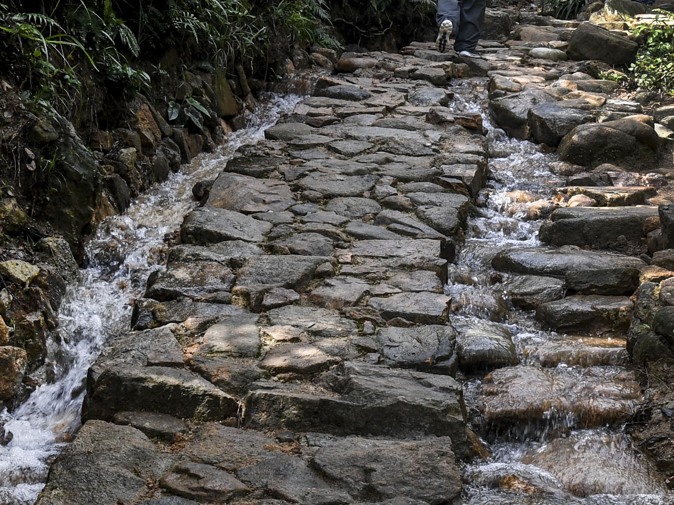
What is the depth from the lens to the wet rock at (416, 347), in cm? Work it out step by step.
Opposite edges: (380, 349), (454, 349)
Physical size across the view ≈ 31.3 cm
Apparent size = 454 - 380 = 74 px
Focal length ≈ 1110 px
Depth = focal length * physical size / apparent size = 1110 * 31.3 / 74 = 469.5 cm
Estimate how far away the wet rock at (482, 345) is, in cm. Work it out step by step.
Opposite edges: (456, 345), (515, 345)
Physical size across the view ≈ 25.6 cm
Apparent size = 515 - 456 = 59 px
Depth = focal length * physical size / apparent size = 1110 * 25.6 / 59 = 481.6 cm
